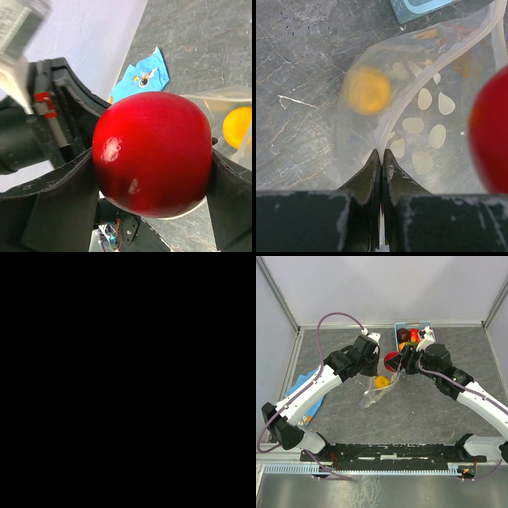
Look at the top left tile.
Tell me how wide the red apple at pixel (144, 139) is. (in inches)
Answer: I'd put it at 2.5 inches.
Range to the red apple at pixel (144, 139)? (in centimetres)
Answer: 9.8 centimetres or so.
